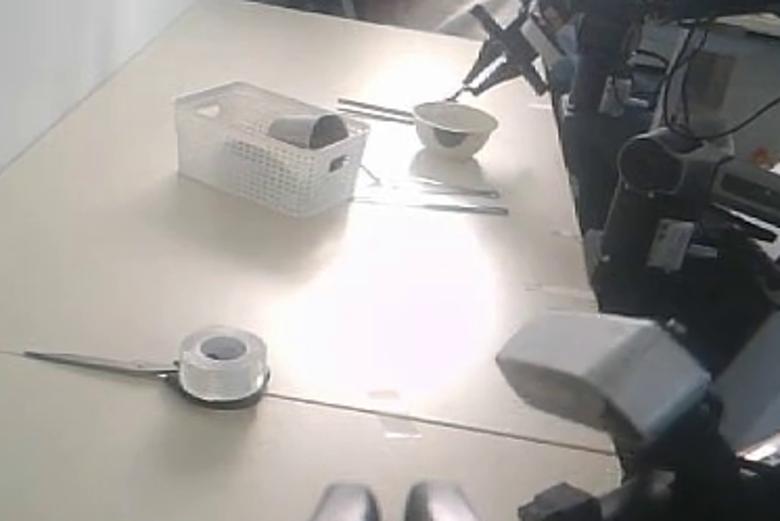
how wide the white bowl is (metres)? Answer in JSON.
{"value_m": 0.096}
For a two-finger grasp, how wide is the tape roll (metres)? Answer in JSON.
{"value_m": 0.068}
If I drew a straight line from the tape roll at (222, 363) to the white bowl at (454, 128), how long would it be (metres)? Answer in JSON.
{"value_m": 0.625}
